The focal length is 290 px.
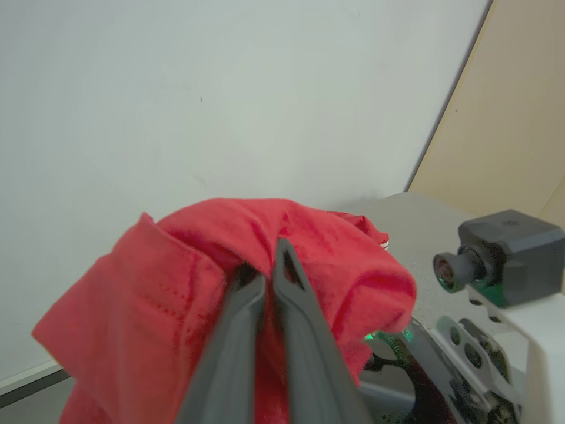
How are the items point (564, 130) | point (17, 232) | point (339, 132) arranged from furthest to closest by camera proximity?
point (564, 130) → point (339, 132) → point (17, 232)

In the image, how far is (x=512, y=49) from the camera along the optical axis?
1.190 m

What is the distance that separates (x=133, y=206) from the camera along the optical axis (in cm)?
52.6

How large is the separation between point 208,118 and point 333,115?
1.476 feet

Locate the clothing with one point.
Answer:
[166, 306]

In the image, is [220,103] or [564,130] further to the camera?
[564,130]

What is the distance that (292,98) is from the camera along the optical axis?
2.386 feet

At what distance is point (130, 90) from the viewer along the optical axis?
1.451 feet

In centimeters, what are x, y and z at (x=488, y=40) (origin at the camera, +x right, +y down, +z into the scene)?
(82.0, -68.3, 118.6)

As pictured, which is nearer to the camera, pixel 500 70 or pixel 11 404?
pixel 11 404

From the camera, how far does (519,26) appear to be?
1.084 meters

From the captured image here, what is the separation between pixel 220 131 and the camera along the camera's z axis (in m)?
0.608

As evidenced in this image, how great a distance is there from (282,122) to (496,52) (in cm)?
106.0

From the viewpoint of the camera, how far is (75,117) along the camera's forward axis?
0.399m

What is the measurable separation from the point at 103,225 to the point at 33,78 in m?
0.250

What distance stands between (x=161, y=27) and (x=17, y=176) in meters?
0.309

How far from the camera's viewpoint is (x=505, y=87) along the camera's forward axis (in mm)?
1147

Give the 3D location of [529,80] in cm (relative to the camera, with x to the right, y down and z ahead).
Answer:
(93.5, -49.6, 112.7)
